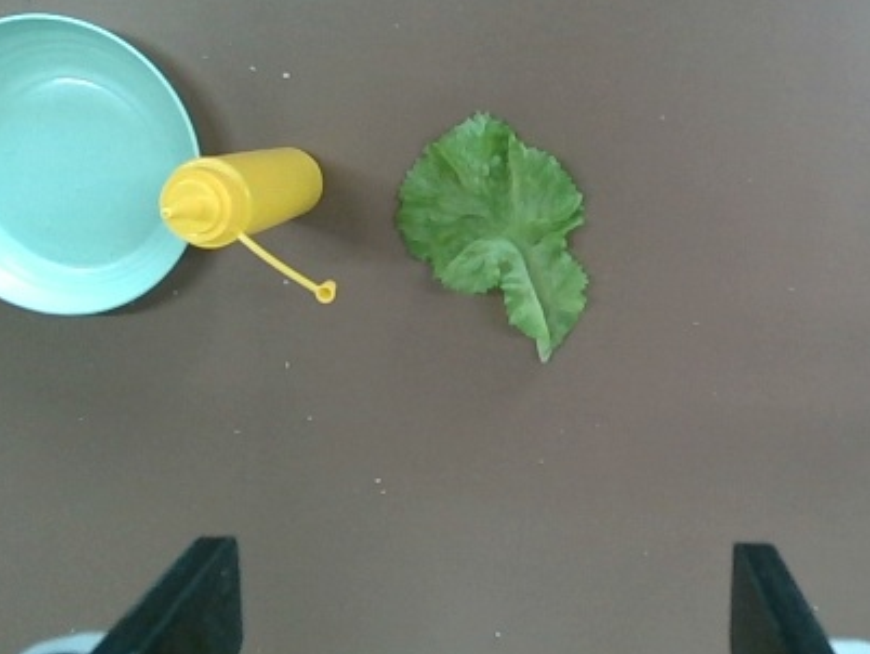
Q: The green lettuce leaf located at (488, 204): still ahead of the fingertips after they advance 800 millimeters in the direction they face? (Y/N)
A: N
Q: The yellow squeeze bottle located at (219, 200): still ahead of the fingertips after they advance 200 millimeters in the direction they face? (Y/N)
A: Y
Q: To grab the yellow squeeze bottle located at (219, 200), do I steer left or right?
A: Left
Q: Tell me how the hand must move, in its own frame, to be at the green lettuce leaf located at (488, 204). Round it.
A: Left by 0.03 meters; up by 0.05 meters; forward by 0.41 meters
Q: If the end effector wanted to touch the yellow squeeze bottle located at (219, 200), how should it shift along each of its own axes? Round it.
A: Left by 0.16 meters; up by 0.06 meters; forward by 0.27 meters
